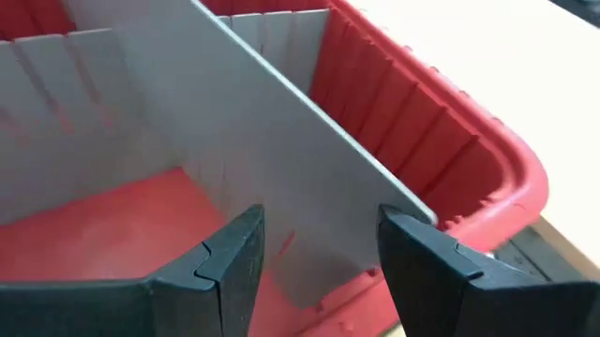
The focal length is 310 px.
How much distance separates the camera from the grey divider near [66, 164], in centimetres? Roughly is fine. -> 26 cm
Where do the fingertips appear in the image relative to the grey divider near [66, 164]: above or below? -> below
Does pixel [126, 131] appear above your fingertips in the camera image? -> yes
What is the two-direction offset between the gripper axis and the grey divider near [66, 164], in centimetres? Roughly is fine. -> left 21 cm / down 3 cm
